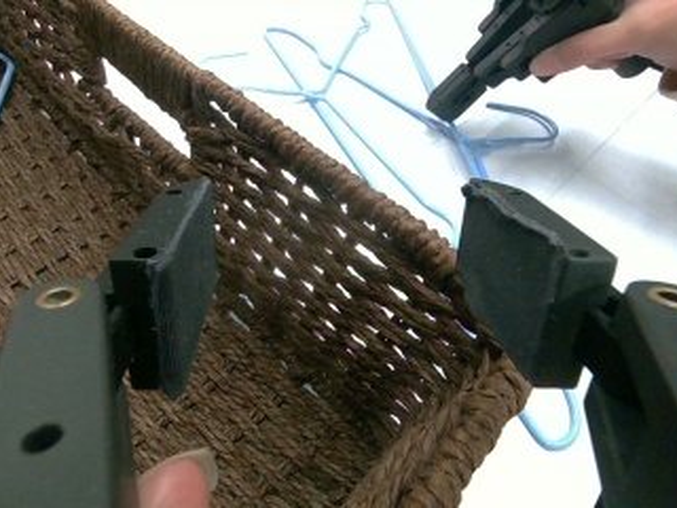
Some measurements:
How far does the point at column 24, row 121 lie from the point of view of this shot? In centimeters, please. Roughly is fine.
About 28 centimeters.
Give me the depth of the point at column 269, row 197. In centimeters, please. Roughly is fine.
About 17 centimeters.
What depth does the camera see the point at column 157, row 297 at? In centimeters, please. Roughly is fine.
About 8 centimeters.
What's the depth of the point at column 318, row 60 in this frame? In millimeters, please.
About 406 millimeters.
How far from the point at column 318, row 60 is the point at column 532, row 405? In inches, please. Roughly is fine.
About 13 inches.
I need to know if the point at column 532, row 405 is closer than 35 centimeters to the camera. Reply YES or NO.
YES.
